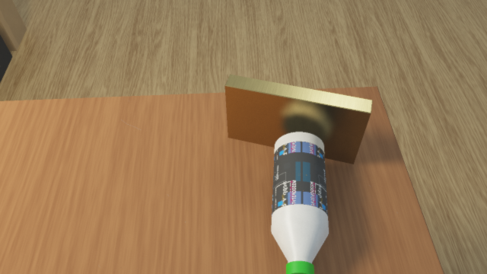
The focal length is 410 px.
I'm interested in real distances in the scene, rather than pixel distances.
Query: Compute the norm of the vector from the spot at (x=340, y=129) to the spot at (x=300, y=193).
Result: 0.110 m.
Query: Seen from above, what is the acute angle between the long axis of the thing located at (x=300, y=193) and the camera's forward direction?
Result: 5°.
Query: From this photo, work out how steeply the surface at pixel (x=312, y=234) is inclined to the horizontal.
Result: 39°.
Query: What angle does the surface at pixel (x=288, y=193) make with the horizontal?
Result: 28°.
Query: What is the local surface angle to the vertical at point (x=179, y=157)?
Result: 90°.
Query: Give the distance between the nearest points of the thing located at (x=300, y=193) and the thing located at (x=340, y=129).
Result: 0.010 m.
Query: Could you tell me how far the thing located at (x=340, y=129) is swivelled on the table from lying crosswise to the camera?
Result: 16°.
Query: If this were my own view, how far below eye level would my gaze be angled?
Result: 51°.
